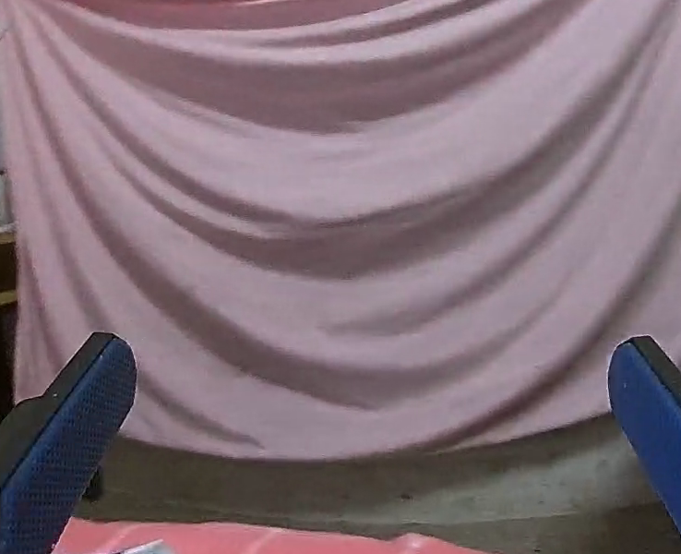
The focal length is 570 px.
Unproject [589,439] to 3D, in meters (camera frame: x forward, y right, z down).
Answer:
(1.046, 0.493, 0.347)

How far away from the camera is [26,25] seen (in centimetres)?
113.2

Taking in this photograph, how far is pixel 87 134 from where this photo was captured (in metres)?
1.129

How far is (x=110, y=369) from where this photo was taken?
0.105 metres

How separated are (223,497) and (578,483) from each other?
0.794m

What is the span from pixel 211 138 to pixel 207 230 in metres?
0.185

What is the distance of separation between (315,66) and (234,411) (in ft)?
2.282

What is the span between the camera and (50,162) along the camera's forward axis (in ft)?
3.777

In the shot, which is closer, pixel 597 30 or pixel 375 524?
pixel 597 30

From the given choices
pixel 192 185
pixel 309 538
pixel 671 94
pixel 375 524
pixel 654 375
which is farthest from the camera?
pixel 375 524

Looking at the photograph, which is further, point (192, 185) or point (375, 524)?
point (375, 524)

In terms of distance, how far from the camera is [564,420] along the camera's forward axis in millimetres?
992

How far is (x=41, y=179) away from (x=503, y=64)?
3.346 ft

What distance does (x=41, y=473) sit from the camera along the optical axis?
77 mm

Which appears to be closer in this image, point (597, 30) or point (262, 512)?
point (597, 30)

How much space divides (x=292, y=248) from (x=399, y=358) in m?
0.283

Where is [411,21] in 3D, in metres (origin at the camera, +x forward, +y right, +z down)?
(0.968, 0.130, -0.469)

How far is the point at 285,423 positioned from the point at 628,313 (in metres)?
0.681

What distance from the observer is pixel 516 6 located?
0.920 metres

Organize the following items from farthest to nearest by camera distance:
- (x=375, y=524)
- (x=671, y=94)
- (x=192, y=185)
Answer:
(x=375, y=524)
(x=192, y=185)
(x=671, y=94)

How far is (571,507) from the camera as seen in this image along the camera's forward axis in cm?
107.4

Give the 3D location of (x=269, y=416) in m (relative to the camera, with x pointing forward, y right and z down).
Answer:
(1.107, -0.140, 0.282)

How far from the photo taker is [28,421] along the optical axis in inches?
3.27
